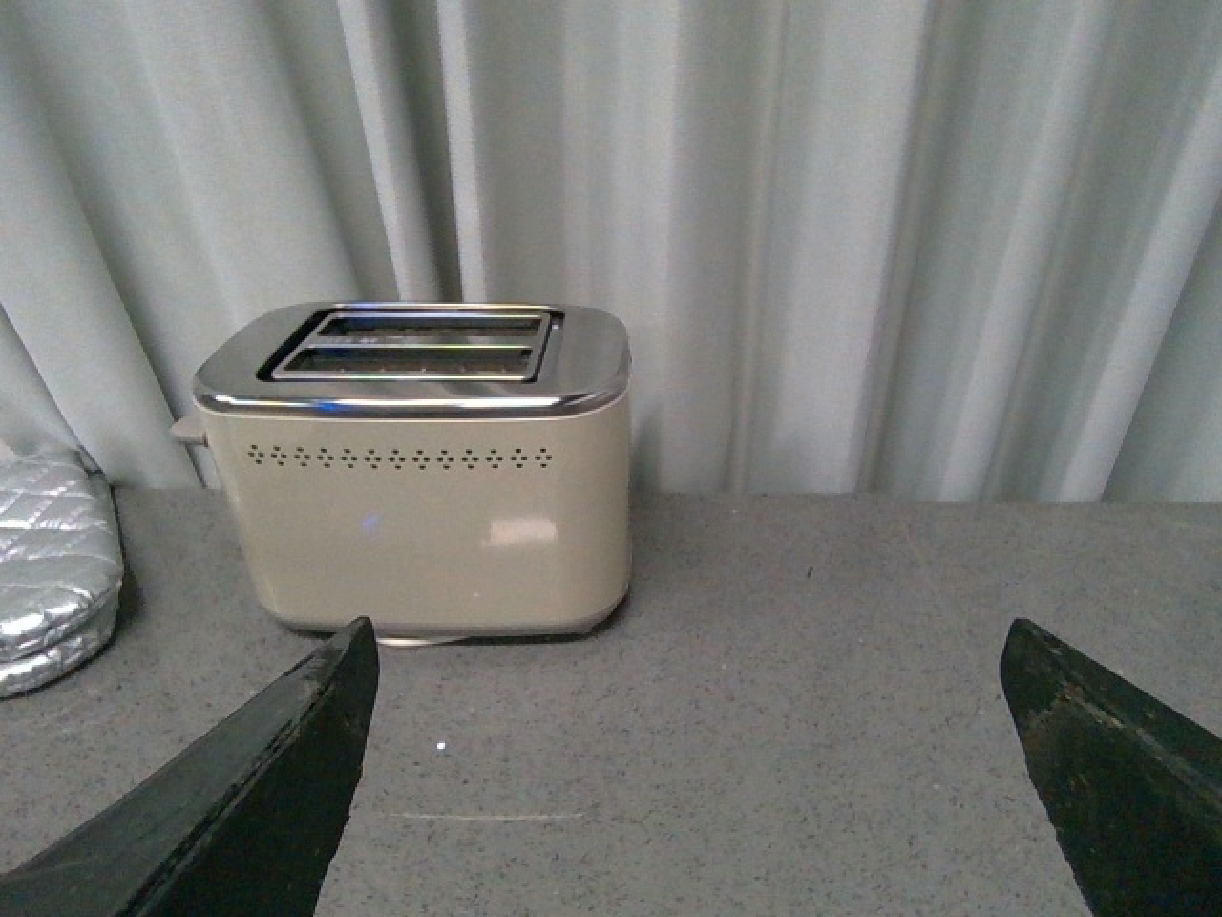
Question: How far from the camera would you say the toaster at [430, 476] is in centimeters? Digits only.
Answer: 41.8

Question: is the toaster at [430, 476] over 30cm wide
Yes or no?
Answer: No

